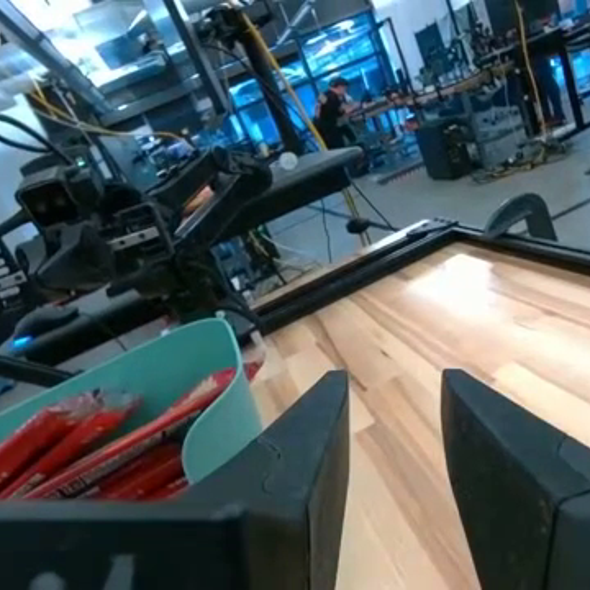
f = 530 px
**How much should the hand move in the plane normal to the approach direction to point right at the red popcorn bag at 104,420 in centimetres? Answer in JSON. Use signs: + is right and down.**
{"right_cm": -17.4, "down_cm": 14.1}

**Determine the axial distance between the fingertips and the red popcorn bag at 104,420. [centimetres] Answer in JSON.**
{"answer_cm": 19.9}

